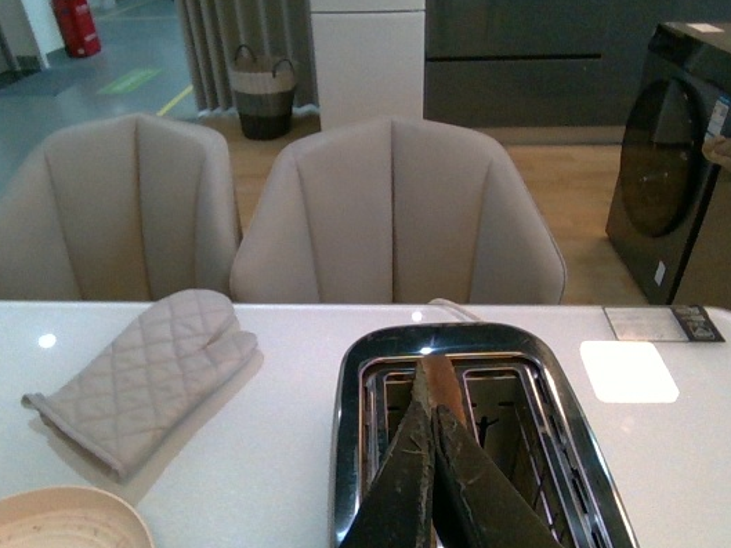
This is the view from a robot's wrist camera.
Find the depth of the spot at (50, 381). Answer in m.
roughly 0.648 metres
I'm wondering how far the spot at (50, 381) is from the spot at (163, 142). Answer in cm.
roughly 43.4 centimetres
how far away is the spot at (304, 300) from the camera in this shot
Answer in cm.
roughly 86.5 centimetres
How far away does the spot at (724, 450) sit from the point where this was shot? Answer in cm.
roughly 53.2 centimetres
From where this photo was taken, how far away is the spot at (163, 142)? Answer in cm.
roughly 91.5 centimetres
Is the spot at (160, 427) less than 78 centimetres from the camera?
yep
